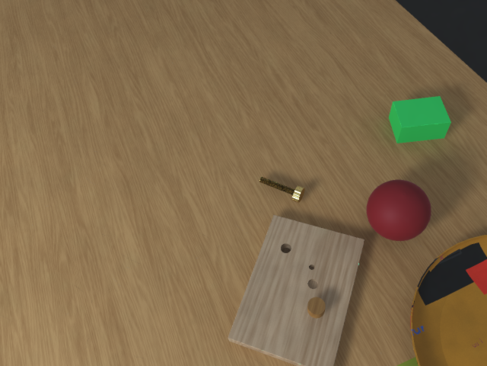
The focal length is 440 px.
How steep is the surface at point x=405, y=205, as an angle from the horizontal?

21°.

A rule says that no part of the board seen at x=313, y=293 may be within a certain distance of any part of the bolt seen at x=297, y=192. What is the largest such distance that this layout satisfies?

3cm.

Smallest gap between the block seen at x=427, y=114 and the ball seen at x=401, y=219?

9cm.

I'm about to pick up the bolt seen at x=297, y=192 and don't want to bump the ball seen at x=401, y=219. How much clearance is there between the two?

8cm.

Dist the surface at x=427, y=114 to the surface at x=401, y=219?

17cm.

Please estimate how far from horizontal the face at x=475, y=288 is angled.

0°.

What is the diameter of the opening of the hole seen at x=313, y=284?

1cm.

